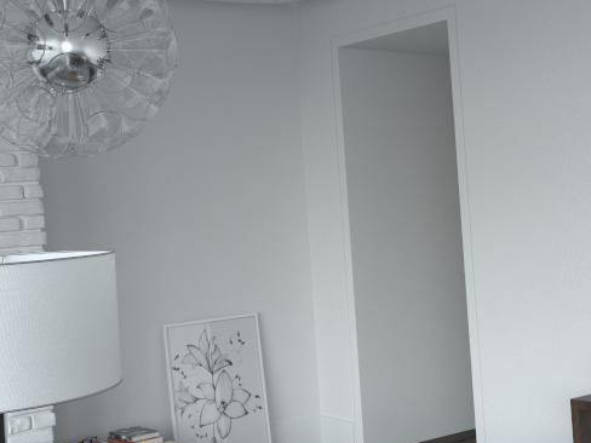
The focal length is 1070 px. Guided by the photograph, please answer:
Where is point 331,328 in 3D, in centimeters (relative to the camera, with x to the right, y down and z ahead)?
(22, 65, 663)

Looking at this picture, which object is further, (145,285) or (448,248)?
(448,248)

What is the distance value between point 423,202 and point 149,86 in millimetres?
4320

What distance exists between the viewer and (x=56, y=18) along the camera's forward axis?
248cm

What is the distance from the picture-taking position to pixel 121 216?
599cm

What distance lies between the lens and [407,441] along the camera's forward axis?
6651 millimetres

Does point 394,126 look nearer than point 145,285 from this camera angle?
No

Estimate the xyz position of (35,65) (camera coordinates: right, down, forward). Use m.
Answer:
(-0.64, -0.38, 2.62)

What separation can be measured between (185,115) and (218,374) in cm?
152

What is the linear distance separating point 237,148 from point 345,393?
1.62m

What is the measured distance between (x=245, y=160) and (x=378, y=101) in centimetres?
90

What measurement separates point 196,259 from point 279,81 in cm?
124

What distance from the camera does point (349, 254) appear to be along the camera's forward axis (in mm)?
6442

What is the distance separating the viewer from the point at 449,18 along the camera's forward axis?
221 inches

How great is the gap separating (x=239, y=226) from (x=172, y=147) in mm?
645

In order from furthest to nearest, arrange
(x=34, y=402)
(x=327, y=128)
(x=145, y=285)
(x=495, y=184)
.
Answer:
(x=327, y=128) > (x=145, y=285) > (x=495, y=184) > (x=34, y=402)

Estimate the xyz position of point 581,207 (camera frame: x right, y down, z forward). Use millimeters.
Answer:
(1335, -66, 5004)

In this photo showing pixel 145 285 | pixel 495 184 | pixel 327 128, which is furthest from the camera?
pixel 327 128

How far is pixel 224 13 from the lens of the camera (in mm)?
6420

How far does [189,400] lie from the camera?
6.15 m

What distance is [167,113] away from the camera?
6.18 meters

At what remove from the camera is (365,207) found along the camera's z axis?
6502mm

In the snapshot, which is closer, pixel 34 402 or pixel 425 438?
pixel 34 402
